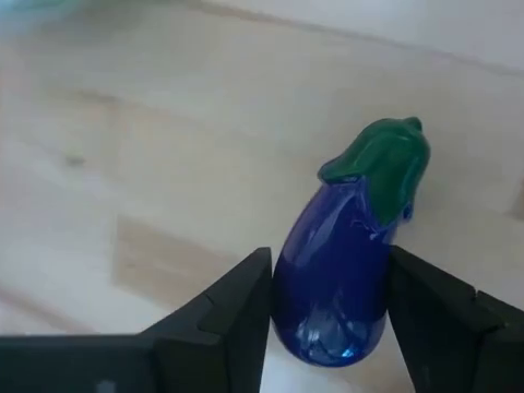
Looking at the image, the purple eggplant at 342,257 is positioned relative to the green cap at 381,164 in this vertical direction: down.
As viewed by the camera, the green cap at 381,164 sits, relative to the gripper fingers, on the right.
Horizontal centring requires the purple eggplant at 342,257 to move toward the left.
